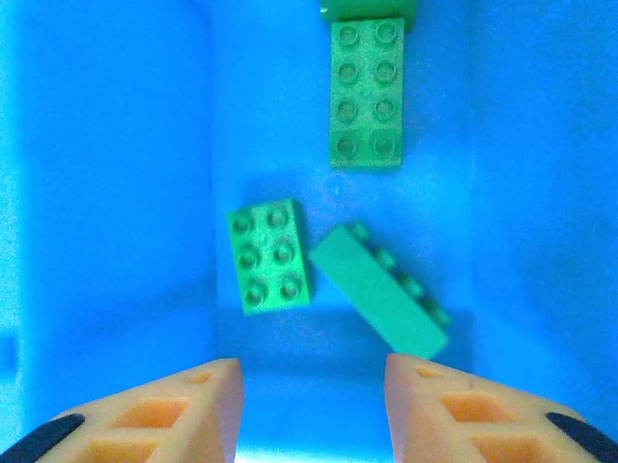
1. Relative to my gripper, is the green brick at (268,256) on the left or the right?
left
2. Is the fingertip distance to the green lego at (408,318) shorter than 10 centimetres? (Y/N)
Y
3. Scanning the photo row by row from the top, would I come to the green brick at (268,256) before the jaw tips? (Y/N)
Y
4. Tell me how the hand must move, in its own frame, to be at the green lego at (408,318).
right by 3.8 centimetres; down by 2.2 centimetres; forward by 5.0 centimetres
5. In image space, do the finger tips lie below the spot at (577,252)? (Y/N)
Y
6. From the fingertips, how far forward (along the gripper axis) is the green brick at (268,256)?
7.7 centimetres
